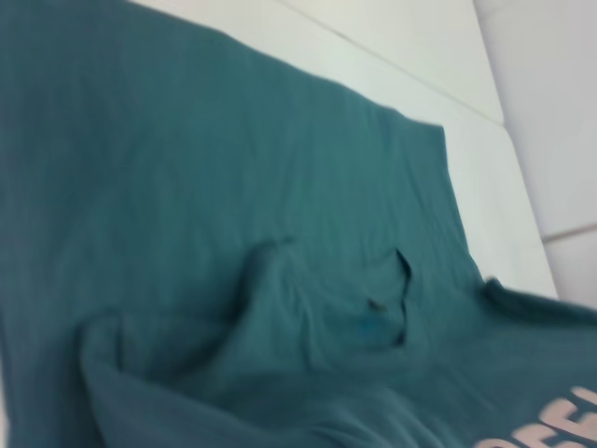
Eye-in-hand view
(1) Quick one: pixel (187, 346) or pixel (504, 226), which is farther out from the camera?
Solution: pixel (504, 226)
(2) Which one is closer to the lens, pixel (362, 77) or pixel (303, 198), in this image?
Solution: pixel (303, 198)
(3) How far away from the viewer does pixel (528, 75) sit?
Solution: about 35.1 inches
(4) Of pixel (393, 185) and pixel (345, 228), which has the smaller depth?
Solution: pixel (345, 228)
